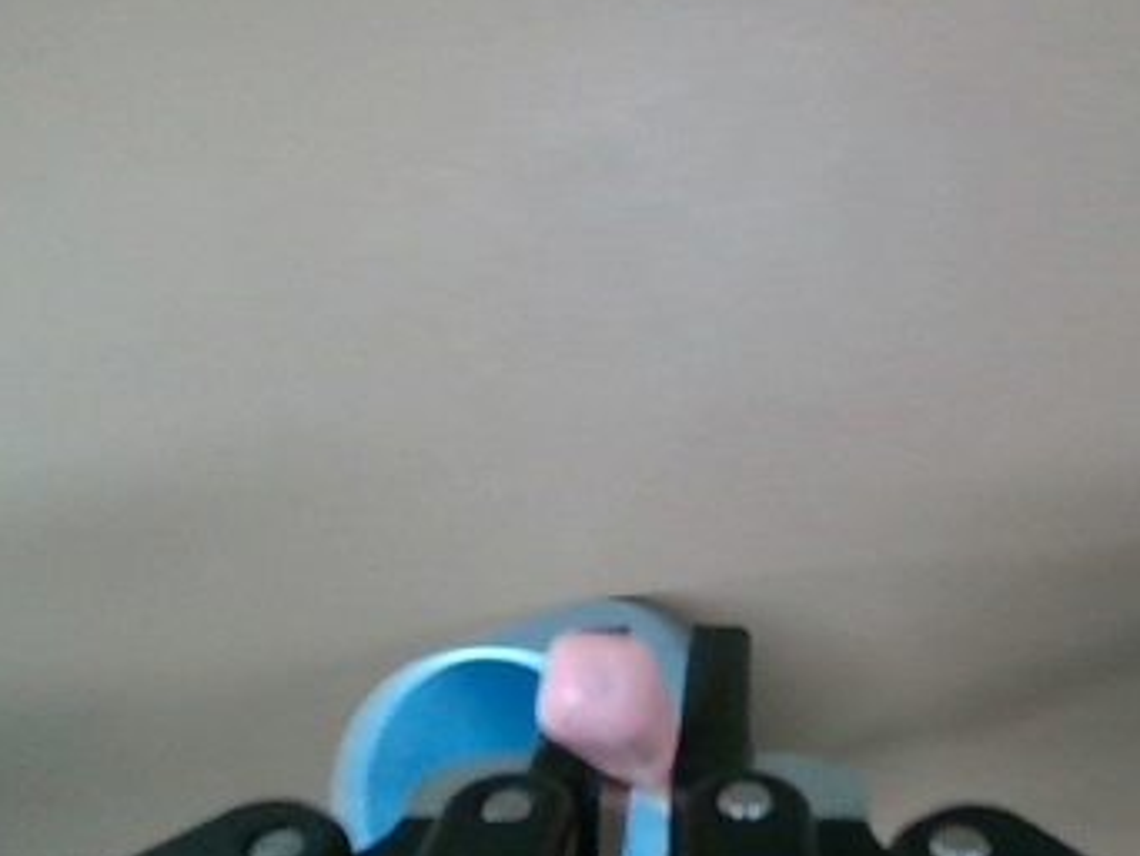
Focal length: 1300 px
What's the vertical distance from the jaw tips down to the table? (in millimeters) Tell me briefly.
The drop is 241mm.
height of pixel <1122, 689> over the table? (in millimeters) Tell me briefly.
Its height is 0mm.
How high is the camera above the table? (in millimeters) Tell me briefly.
It's 402mm up.
